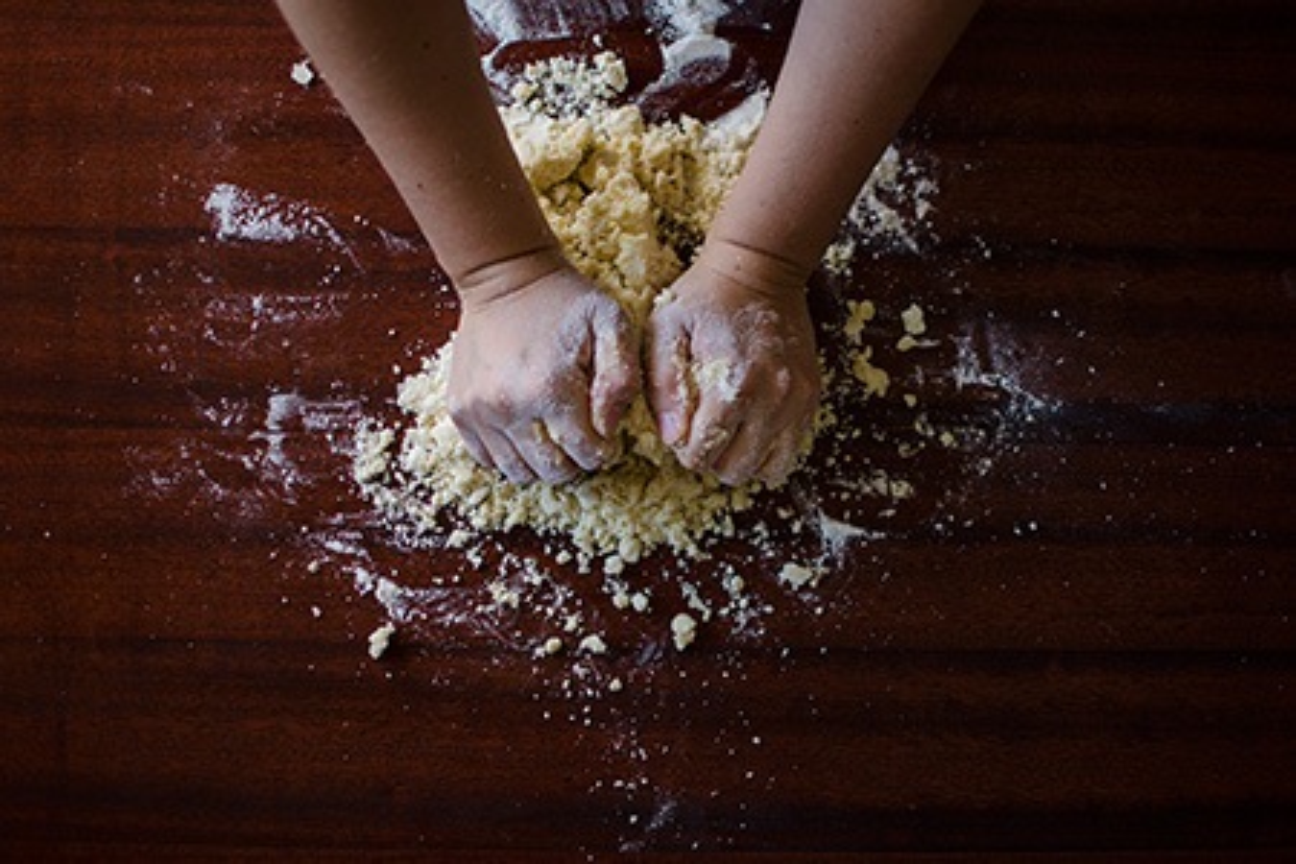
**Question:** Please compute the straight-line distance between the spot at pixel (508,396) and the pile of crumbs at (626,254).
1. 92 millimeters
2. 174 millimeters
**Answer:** 1

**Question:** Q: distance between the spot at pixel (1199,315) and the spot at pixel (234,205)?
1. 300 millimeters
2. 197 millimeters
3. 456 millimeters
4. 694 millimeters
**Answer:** 3

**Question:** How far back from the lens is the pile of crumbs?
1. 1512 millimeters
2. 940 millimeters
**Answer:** 2

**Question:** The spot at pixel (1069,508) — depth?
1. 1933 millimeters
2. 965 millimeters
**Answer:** 2

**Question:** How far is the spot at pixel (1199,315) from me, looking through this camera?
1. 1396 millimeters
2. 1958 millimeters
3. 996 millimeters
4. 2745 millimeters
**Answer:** 3

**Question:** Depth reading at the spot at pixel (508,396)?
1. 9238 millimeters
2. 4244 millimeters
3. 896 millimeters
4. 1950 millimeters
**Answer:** 3

